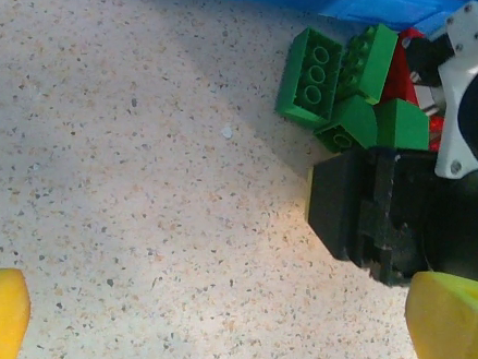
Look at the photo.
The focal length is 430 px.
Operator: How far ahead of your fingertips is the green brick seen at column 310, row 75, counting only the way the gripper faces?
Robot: 221 mm
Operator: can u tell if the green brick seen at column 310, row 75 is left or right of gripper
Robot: Right
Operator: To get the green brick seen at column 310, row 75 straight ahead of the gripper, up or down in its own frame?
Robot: Down
